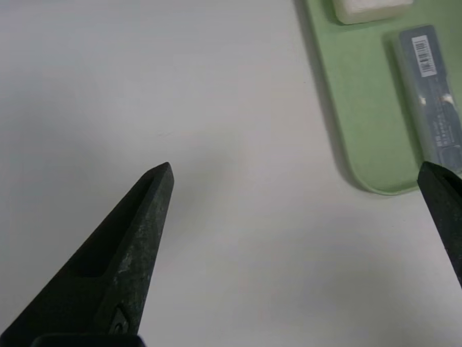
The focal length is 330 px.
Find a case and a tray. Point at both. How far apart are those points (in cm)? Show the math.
Case: at (431, 97), depth ≈ 27.1 cm
Tray: at (371, 136), depth ≈ 28.2 cm
Offset in the image plane ≈ 5.6 cm
Depth offset = 28.2 − 27.1 = 1.1 cm
Straight-line distance = √(offset in the image plane² + depth offset²) = √(5.6² + 1.1²) = 5.7 cm
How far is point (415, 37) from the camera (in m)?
0.274
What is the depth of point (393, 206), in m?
0.283
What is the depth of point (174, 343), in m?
0.267
